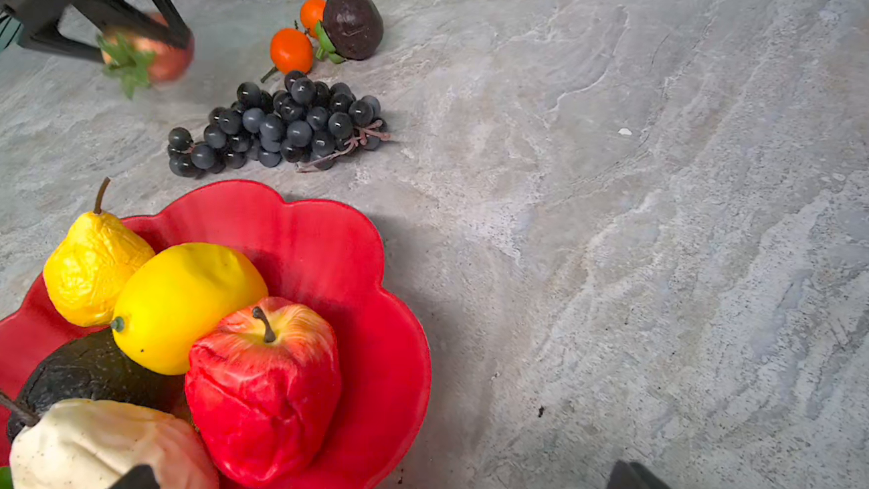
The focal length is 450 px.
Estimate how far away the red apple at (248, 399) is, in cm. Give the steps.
Real span: about 6.5 cm
Edge pixels: (196, 425), (337, 357)
Span in the image = sqrt((337 - 196)^2 + (425 - 357)^2) = 157 px
Depth = focal length * real span / span in the image = 450 * 6.5 / 157 = 18.6 cm
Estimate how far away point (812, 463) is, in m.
0.194
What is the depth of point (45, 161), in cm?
44.3
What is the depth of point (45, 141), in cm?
46.7
